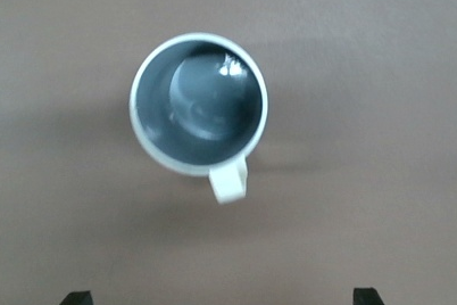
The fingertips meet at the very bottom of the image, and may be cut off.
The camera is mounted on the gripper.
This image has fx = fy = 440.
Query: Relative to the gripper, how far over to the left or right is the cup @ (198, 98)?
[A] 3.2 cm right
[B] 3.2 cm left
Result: B
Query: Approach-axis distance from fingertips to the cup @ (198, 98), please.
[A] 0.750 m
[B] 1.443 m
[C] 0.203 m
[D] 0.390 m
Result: C
